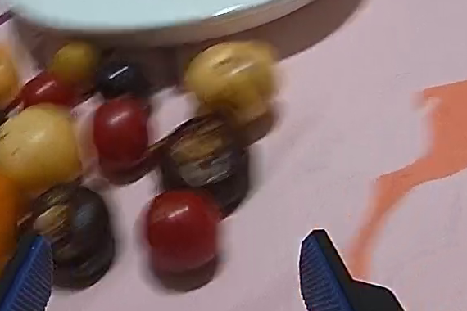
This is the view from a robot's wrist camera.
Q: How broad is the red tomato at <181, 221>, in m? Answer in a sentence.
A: That'd be about 0.025 m.
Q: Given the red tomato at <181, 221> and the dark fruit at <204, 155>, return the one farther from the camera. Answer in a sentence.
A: The dark fruit, it's more distant.
